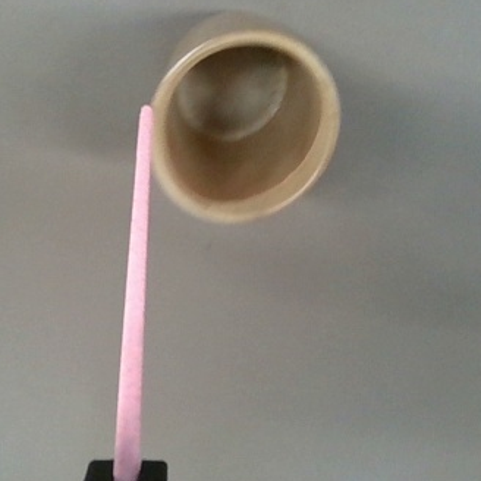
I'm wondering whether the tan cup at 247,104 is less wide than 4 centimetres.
No.
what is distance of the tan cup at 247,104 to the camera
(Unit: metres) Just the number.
0.352
